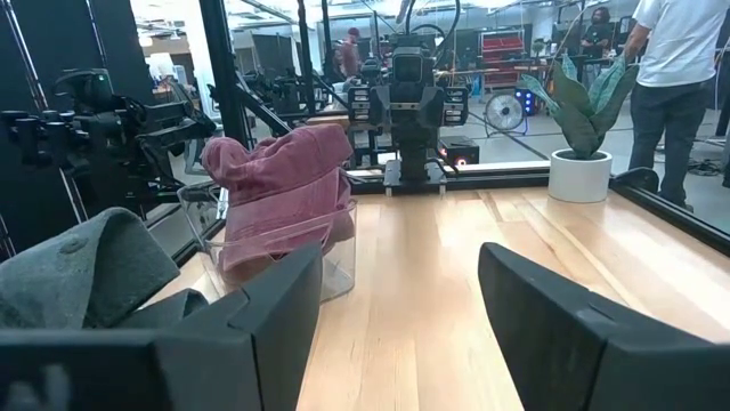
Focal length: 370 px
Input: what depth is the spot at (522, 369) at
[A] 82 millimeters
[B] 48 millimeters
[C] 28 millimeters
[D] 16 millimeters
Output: A
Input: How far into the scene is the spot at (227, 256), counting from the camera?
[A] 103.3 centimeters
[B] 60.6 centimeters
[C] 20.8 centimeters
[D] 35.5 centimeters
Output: D
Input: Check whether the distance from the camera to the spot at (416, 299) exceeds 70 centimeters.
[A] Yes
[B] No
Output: B
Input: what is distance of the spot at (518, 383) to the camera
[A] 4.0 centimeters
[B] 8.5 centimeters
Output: B
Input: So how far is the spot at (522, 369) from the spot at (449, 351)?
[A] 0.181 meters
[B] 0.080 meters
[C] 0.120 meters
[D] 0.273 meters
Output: D
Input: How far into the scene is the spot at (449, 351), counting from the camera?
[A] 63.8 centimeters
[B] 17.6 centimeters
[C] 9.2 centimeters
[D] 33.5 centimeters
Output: D
